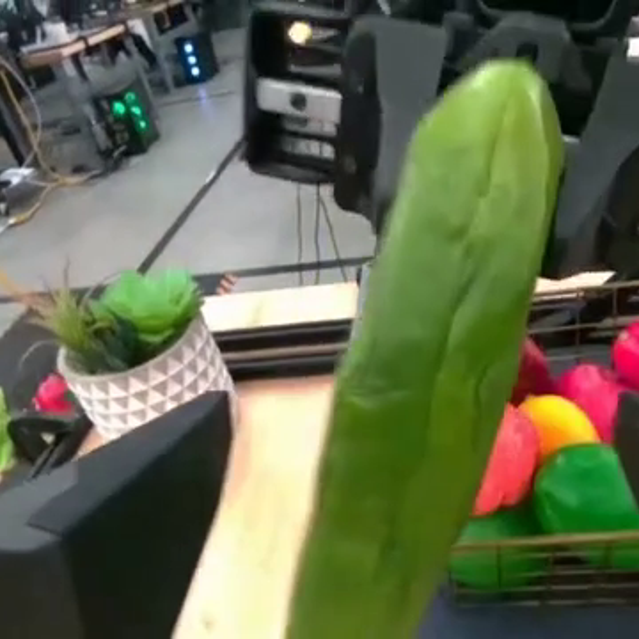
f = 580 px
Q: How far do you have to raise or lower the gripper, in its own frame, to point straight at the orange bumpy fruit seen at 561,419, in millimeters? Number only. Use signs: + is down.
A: +127
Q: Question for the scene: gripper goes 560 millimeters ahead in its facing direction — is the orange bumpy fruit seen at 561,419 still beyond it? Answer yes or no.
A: No
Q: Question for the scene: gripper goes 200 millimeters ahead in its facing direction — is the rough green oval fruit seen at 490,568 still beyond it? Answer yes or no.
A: No
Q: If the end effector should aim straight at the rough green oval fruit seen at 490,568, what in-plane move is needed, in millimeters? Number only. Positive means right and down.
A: +61, +192
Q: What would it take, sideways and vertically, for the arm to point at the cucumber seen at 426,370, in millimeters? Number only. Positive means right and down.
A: +1, -13
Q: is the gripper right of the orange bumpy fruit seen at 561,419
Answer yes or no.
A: No
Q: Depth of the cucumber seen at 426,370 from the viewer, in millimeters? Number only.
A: 103
